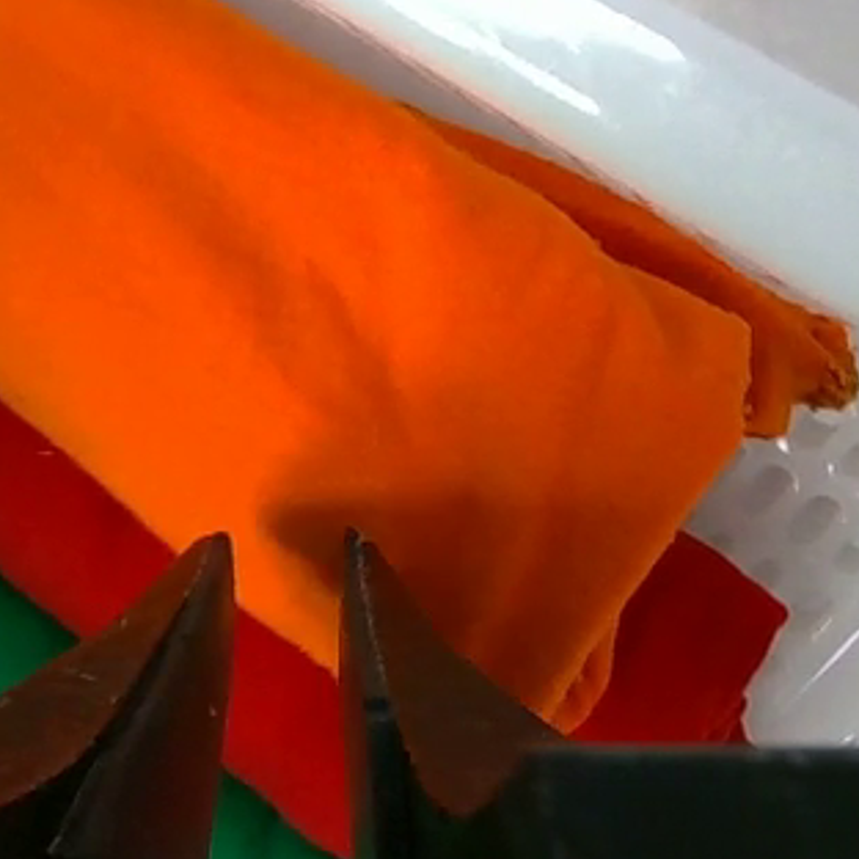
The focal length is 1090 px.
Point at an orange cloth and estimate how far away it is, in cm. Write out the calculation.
Pixel: (279, 306)
Edges: (59, 442), (302, 52)
Apparent span = √((302 − 59)² + (442 − 52)²) = 460 px
Actual span ≈ 7.2 cm
Depth = focal length × actual span / apparent span = 1090 × 7.2 / 460 = 17.1 cm
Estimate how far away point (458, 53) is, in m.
0.094
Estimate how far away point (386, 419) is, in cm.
15.1
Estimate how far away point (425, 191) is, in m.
0.148
